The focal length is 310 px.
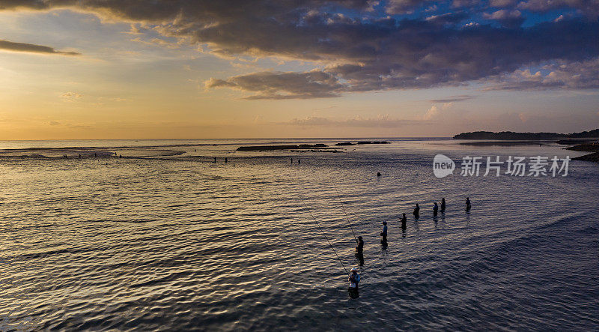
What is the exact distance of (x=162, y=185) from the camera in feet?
187

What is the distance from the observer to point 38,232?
2820 cm

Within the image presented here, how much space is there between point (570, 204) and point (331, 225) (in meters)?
32.3

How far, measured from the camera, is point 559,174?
66.9 m

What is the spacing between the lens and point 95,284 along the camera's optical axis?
59.9 feet

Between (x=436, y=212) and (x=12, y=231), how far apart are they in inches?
1658

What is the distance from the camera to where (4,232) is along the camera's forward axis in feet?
93.4

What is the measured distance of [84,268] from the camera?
20391 mm

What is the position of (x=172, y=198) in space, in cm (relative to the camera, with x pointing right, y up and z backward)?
(-1847, -468, -4503)

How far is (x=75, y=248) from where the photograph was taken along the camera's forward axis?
2414 centimetres

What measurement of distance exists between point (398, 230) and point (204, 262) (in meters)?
17.7

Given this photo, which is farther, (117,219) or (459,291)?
(117,219)

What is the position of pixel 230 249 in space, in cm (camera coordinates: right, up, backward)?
(-532, -645, -2402)

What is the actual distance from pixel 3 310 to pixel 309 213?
25647mm

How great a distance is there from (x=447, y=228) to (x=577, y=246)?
9.52m

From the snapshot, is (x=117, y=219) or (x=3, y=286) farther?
(x=117, y=219)

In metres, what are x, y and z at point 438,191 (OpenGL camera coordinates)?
(23.03, -4.22, -51.31)

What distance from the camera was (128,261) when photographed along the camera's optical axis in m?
21.6

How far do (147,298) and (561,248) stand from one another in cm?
2950

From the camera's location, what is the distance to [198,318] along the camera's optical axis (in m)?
15.0

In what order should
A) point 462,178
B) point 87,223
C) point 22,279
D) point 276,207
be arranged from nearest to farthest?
point 22,279, point 87,223, point 276,207, point 462,178

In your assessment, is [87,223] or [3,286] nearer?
[3,286]

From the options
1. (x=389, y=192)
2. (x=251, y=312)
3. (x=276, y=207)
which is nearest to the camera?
(x=251, y=312)
